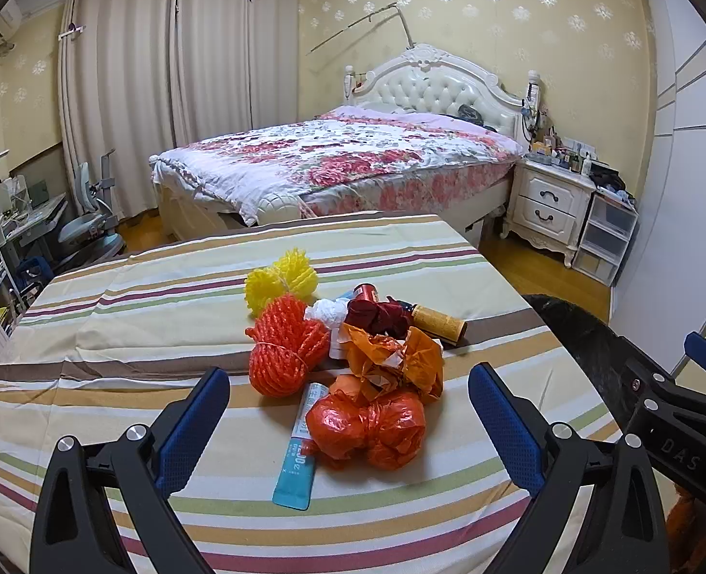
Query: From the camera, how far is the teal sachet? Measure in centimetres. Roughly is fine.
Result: 17
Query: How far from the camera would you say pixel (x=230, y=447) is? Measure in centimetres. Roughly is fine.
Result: 18
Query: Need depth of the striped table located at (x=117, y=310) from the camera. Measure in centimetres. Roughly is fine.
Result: 29
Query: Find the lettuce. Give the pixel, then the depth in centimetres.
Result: Can't see any lettuce
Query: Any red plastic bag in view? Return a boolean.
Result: True
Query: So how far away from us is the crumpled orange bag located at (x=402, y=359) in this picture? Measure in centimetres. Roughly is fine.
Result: 19
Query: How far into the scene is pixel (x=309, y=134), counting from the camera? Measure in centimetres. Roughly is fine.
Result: 141
